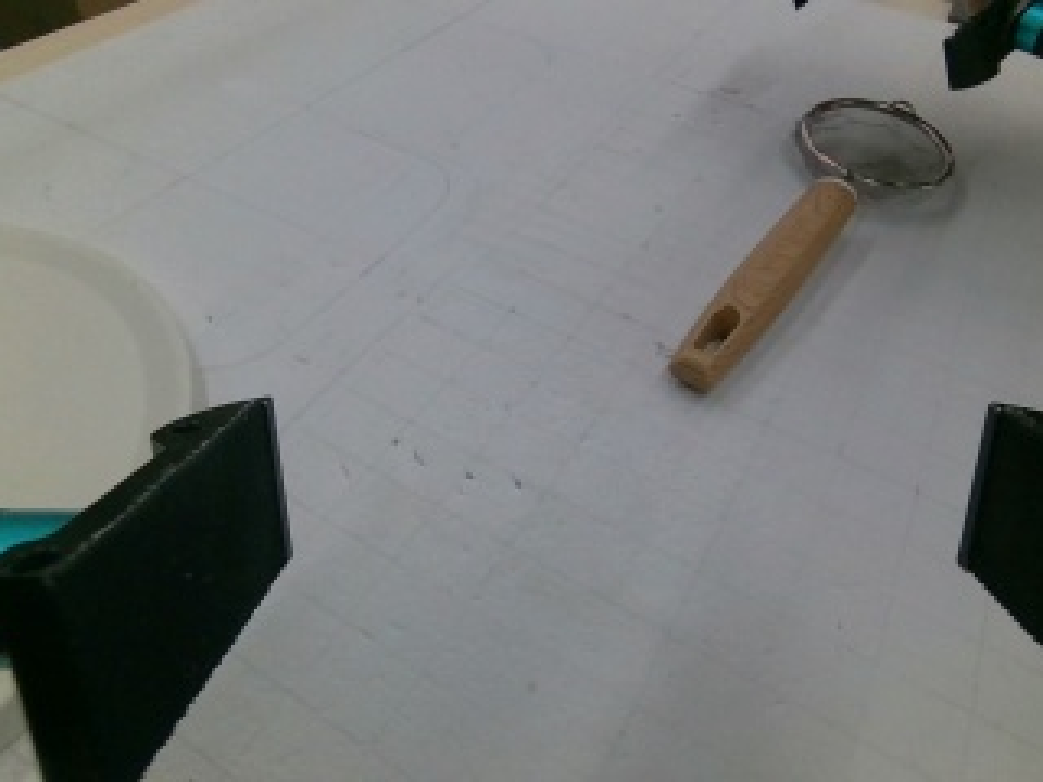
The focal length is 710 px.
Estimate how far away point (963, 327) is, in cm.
26.7
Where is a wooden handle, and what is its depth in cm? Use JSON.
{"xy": [754, 298], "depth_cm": 24.3}
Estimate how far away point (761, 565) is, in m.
0.19
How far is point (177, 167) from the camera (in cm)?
29.9
